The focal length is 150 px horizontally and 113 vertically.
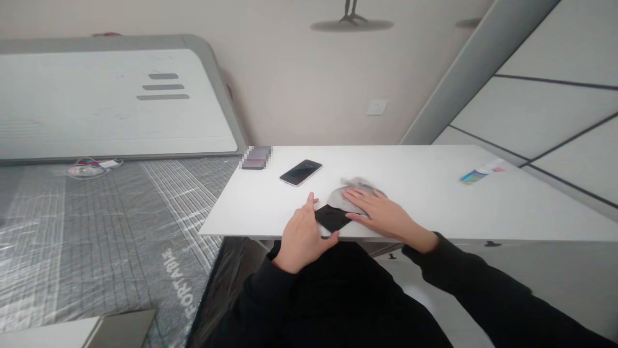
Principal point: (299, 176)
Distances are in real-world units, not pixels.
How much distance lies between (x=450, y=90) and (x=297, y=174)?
0.899 meters

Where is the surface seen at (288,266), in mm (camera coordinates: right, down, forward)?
(-18, 194, 250)

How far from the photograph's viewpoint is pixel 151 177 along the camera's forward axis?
2.496 feet

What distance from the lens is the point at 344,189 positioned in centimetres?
40.6

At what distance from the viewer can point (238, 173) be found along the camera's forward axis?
49.2cm

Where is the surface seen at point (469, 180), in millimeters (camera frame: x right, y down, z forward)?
(452, 15, 407)

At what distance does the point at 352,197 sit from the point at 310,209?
0.136 m

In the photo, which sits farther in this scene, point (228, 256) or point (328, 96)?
point (328, 96)

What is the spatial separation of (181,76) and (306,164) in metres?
0.637

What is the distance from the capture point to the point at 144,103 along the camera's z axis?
0.639 meters

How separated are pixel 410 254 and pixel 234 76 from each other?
1.071 meters

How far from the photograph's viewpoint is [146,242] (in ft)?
1.602

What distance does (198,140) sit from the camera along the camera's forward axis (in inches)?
31.02

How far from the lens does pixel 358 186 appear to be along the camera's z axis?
409 mm

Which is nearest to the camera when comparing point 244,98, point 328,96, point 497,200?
point 497,200

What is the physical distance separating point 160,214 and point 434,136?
4.419 feet

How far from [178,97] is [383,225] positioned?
91.1 cm

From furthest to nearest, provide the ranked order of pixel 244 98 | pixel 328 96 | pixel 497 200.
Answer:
pixel 328 96 > pixel 244 98 > pixel 497 200

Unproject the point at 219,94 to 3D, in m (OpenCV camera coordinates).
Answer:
(-0.323, -0.440, 0.620)

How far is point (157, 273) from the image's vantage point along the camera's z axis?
42.0 centimetres

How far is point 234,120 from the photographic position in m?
0.717

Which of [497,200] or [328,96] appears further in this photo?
[328,96]
